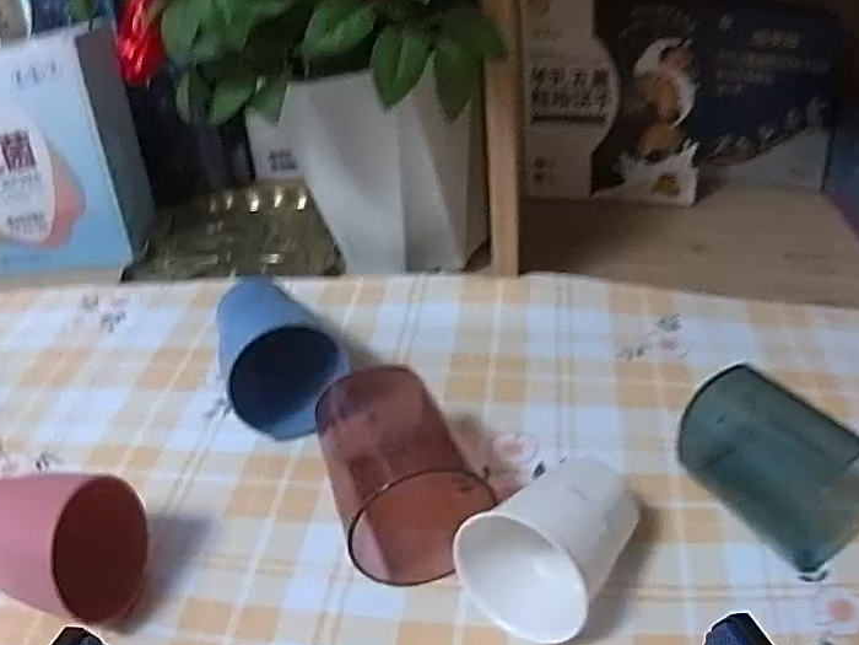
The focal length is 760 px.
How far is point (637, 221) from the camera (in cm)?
67.3
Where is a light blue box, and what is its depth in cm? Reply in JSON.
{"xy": [14, 150], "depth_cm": 62.5}
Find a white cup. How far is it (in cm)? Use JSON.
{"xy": [518, 571], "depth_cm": 33.8}
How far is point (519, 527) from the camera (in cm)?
32.6
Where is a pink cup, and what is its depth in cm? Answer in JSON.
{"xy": [60, 544], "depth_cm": 33.3}
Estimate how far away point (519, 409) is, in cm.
44.7
